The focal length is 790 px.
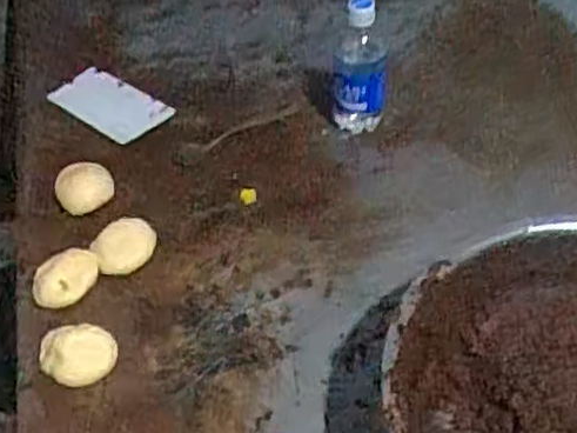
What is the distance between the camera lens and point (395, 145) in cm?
90.7

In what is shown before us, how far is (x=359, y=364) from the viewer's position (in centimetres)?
73.2

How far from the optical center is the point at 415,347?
2.221ft

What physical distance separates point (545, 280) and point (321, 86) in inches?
14.63

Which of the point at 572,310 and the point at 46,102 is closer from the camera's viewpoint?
the point at 572,310

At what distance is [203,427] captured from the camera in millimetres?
707

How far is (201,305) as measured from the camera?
787 millimetres

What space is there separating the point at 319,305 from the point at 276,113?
0.292 m

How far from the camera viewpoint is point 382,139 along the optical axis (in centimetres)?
92.2

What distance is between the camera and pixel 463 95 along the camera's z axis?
88.8cm

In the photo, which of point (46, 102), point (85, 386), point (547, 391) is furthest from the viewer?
point (46, 102)

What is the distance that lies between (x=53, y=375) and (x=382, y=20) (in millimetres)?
466

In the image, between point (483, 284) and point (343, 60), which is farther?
point (343, 60)

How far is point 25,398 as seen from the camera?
73.3cm

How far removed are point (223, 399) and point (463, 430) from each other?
21.8 centimetres

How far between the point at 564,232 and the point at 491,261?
72mm

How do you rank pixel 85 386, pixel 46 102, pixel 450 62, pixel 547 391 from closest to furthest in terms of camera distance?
pixel 547 391 → pixel 85 386 → pixel 450 62 → pixel 46 102

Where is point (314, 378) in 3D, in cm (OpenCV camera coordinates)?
(2.4, 15.1, 73.3)

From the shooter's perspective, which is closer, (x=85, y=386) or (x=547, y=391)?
(x=547, y=391)

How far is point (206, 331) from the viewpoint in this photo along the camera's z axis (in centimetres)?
76.6

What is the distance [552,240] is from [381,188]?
0.252m

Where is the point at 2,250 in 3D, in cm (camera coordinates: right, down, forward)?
(-59.4, 7.0, 166.5)

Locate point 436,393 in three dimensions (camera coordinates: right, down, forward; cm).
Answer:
(12.7, 15.2, 67.2)
